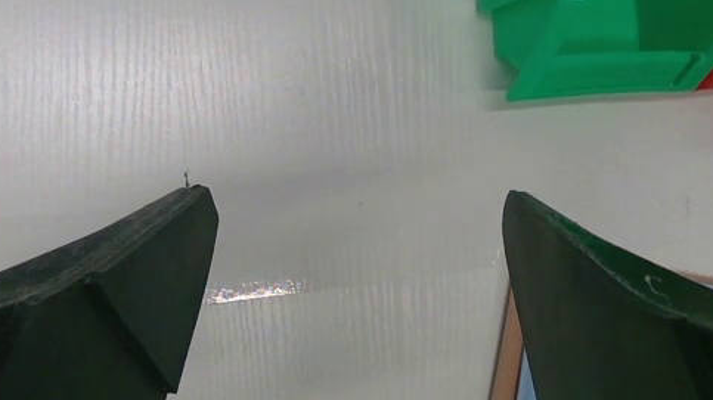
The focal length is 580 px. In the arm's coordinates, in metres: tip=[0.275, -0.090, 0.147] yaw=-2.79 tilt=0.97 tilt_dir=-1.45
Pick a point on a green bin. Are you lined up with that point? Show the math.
Green bin: at (635, 6)
Going straight down, the gripper lands at: (275, 178)
Gap right in the picture ≈ 0.215 m
Gap up in the picture ≈ 0.103 m
Picture right, in the arm's axes = (cos(yaw), sin(yaw)) = (cos(-2.79), sin(-2.79)) = (-0.939, -0.344)
Picture up, in the arm's axes = (-sin(yaw), cos(yaw)) = (0.344, -0.939)
Move = gap right · picture right + gap up · picture up = 0.215 · (-0.939, -0.344) + 0.103 · (0.344, -0.939) = (-0.166, -0.171) m
Target = tip + move = (0.275, -0.090) + (-0.166, -0.171) = (0.109, -0.261) m
Distance to move = √((-0.166)² + (-0.171)²) = 0.238 m
Lined up (within 0.02 m)? 0.238 ≥ 0.02, so no
